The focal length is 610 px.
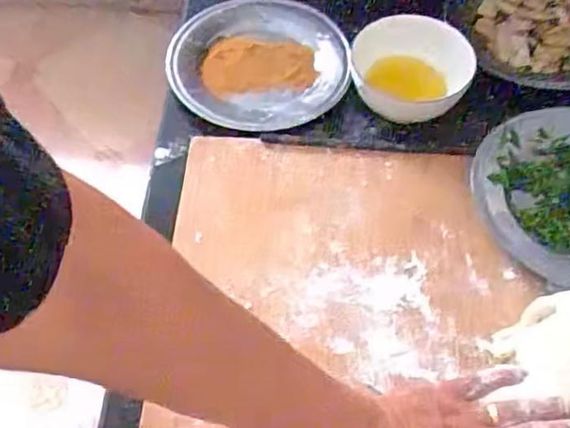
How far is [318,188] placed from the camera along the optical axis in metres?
0.599

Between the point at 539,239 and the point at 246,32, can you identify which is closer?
the point at 539,239

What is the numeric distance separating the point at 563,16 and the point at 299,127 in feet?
1.145

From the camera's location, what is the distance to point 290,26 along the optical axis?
752mm

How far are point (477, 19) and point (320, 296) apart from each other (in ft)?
1.381

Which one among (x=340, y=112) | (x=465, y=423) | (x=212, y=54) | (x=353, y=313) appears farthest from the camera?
(x=212, y=54)

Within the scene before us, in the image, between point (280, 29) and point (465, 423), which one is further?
point (280, 29)

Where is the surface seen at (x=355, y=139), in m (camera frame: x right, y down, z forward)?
(0.075, -0.080, 0.654)

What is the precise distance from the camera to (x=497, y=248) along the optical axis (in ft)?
1.831

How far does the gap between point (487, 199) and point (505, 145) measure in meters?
0.072

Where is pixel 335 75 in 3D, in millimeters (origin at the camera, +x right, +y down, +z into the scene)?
(58, -161, 713)

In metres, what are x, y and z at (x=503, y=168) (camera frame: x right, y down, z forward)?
(0.219, -0.045, 0.613)

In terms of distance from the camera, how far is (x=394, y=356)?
49.7cm

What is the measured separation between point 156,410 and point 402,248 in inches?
10.15

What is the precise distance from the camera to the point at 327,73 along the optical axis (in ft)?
2.360

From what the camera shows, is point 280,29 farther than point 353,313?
Yes

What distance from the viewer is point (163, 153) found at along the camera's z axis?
65.9 centimetres

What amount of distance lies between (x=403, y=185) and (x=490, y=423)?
0.255 metres

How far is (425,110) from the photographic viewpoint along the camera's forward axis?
638mm

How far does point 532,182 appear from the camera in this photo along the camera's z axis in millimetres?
607

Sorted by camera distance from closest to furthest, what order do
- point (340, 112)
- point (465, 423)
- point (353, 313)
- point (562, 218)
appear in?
1. point (465, 423)
2. point (353, 313)
3. point (562, 218)
4. point (340, 112)

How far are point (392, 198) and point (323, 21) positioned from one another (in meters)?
0.279

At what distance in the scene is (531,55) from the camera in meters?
0.715
